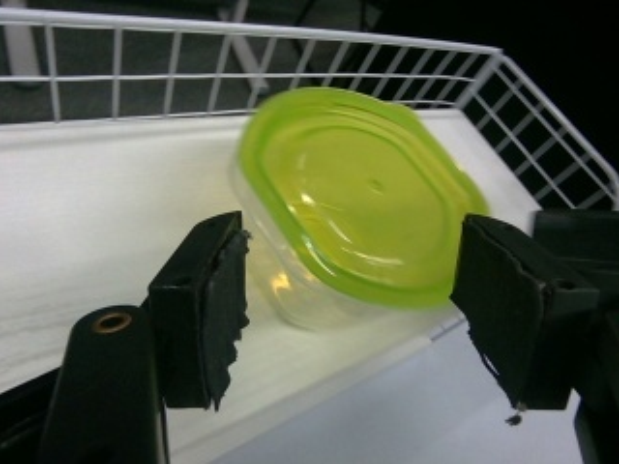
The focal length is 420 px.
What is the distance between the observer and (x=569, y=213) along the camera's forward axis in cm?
18.2

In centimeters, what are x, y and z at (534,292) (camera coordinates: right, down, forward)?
(3.9, 1.1, 7.2)

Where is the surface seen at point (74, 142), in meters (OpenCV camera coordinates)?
(-0.108, -0.041, 0.194)

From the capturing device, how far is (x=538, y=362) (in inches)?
2.91

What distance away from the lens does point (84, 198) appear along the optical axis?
181 mm

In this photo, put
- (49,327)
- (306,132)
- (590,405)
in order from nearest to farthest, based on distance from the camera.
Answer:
(590,405)
(49,327)
(306,132)

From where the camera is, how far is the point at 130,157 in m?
0.202

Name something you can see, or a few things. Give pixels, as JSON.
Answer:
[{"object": "lime-green lid", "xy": [362, 194]}]

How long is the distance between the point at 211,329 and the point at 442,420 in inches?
15.89

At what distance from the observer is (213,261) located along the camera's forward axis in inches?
3.21

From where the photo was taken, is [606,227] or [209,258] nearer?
[209,258]

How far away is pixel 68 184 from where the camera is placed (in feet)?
0.596

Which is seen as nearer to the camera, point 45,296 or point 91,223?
point 45,296

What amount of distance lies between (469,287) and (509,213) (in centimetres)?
23.8

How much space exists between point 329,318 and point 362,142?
0.293ft

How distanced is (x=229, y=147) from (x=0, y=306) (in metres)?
0.127

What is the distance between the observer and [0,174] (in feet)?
0.566

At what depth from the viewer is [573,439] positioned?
1.511 ft
